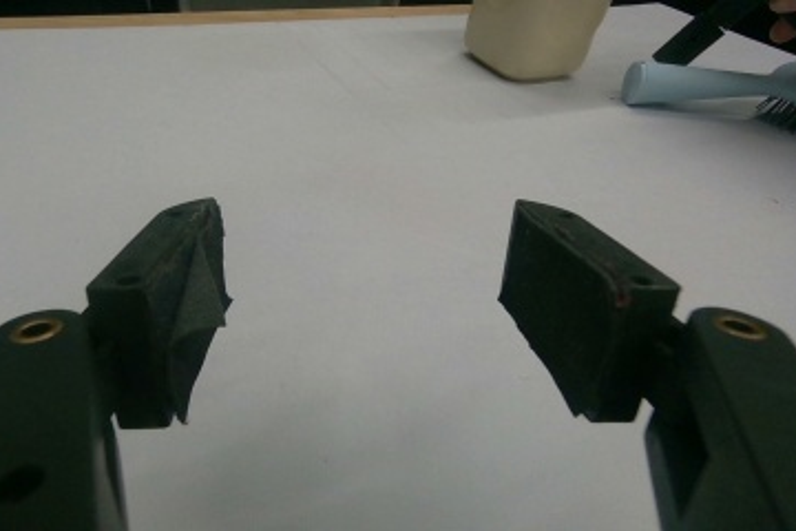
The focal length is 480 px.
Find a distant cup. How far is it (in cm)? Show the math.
Position in the image: (536, 38)
Edges: (465, 40), (591, 40)
Apparent span = 591 - 465 = 126 px
Real span ≈ 9.5 cm
Distance from the camera = focal length * real span / apparent span = 480 * 9.5 / 126 = 36.2 cm
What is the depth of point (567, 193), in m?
0.27
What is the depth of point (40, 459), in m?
0.05
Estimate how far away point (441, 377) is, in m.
0.17
